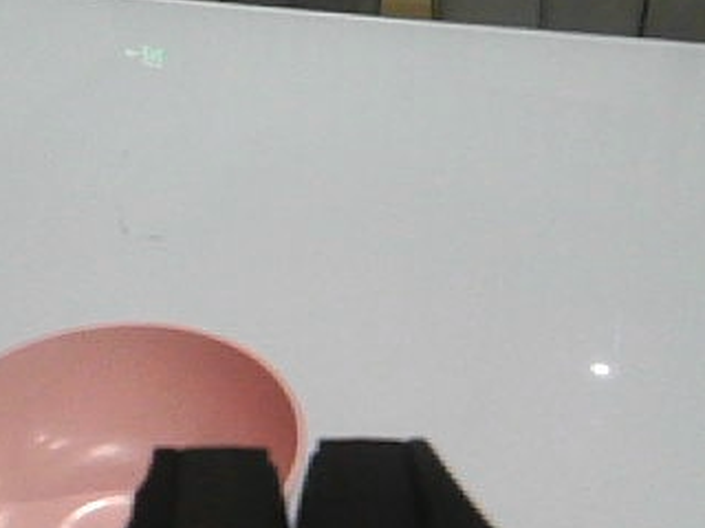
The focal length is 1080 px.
Given 0.2m, is the surface at (267,515) nearer the camera than that? Answer: Yes
Could you estimate how far the bowl @ (64,441) is from the camera? Answer: About 0.412m
distance camera the surface at (327,465) Answer: About 0.108m
The surface at (697,210) or the surface at (617,467): which one is farther away from the camera? Answer: The surface at (697,210)
Say the depth of the surface at (554,159). Answer: About 0.684m
